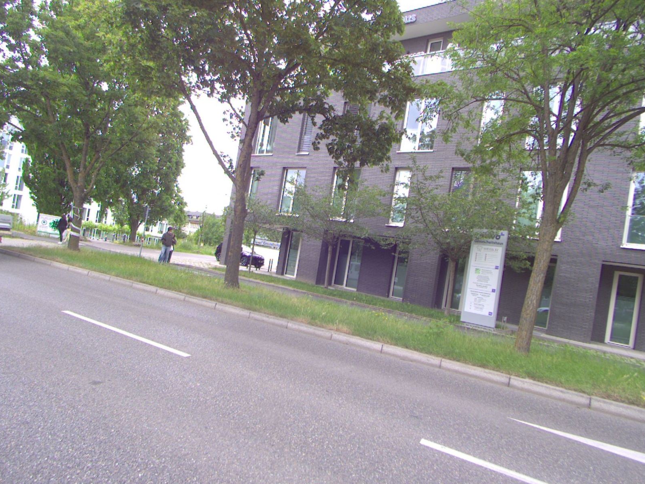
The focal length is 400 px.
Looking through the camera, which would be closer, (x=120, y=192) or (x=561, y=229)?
(x=561, y=229)

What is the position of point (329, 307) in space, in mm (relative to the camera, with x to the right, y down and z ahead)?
(171, 1740, 10895)

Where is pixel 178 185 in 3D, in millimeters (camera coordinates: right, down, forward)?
(-13248, -4951, 35975)

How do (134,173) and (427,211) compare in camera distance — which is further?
(134,173)

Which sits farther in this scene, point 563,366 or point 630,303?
point 630,303

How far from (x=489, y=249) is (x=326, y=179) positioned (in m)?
10.6

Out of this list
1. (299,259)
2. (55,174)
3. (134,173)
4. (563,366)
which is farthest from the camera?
(134,173)

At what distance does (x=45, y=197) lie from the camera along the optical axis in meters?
27.9

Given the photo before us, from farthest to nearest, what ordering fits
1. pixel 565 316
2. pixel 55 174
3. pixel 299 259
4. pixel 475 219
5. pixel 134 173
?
pixel 134 173, pixel 55 174, pixel 299 259, pixel 565 316, pixel 475 219

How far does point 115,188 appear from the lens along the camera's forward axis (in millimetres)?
32395

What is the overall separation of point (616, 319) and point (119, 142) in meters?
20.9

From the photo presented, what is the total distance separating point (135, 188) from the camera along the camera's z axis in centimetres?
3215

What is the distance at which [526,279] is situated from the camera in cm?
1714

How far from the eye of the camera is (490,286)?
41.7 ft

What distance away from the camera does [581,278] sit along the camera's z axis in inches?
588

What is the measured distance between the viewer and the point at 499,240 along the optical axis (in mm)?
12736

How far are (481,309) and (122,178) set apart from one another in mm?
29751

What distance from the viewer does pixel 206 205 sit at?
135 feet

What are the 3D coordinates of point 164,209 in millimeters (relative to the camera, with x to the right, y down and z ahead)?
(-13686, -2737, 33852)

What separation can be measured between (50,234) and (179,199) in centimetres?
1172

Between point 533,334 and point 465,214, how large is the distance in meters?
6.83

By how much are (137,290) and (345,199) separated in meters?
10.9

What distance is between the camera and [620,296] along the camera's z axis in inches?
729
